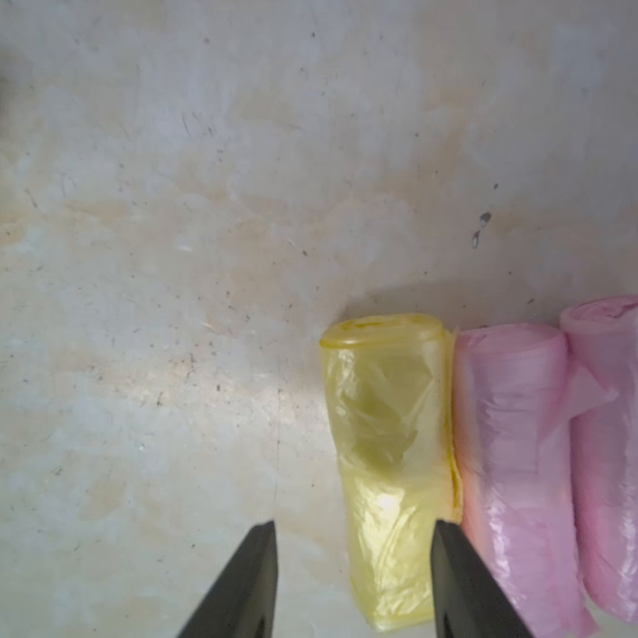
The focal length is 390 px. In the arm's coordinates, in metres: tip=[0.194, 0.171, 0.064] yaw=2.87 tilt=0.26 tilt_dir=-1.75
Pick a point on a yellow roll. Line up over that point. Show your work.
Yellow roll: pixel (389, 464)
Spot straight below the gripper: (362, 463)
Offset right in the image ~ 0.008 m
Offset up in the image ~ 0.000 m
Image right, in the arm's axes = (cos(yaw), sin(yaw)) = (cos(2.87), sin(2.87)) = (-0.963, 0.268)
Image up, in the arm's axes = (-sin(yaw), cos(yaw)) = (-0.268, -0.963)
Move = offset right * image right + offset up * image up = 0.008 * (-0.963, 0.268) + 0.000 * (-0.268, -0.963) = (-0.008, 0.002) m
Target = tip + move = (0.194, 0.171) + (-0.008, 0.002) = (0.186, 0.173) m
Distance to move = sqrt((-0.008)**2 + 0.002**2) = 0.008 m
Already lined up (within 0.02 m)? 0.008 < 0.02, so yes
